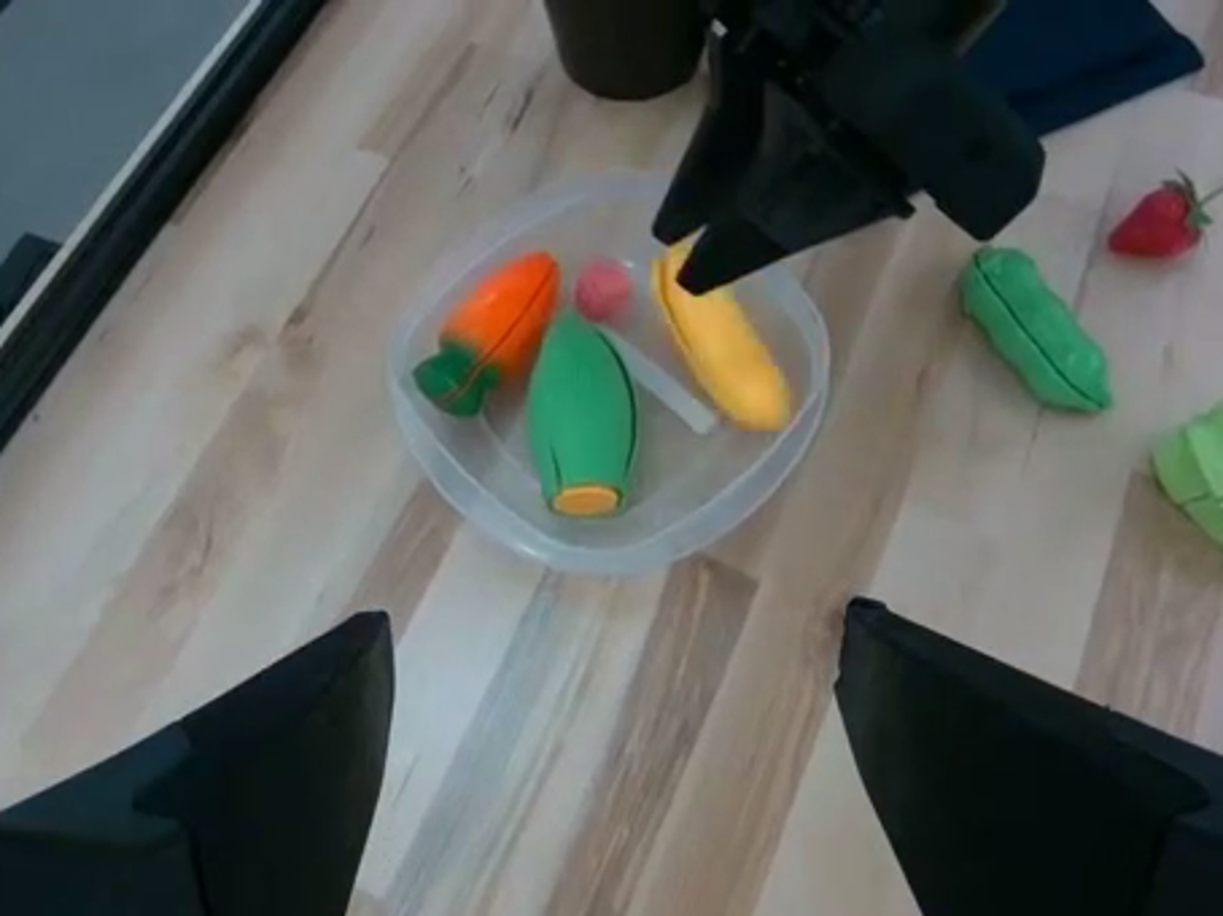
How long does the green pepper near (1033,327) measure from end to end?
0.089 meters.
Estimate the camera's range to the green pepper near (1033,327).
0.389 meters.
